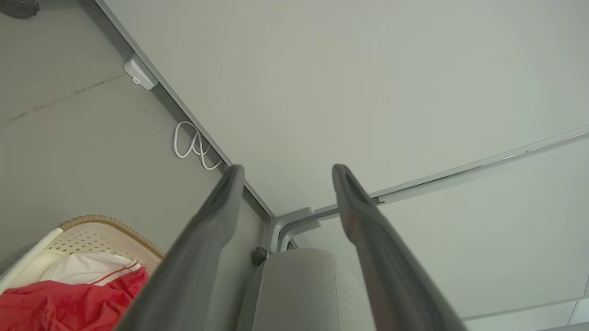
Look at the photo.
the point at [82, 305] depth from viewpoint (metres): 0.351
the point at [176, 205] depth from viewpoint (metres): 0.670
the point at [131, 224] depth from viewpoint (metres): 0.540
the point at [528, 276] depth from viewpoint (metres): 1.054
the point at [177, 113] depth from viewpoint (metres): 0.789
the point at [251, 35] depth from viewpoint (metres): 0.588
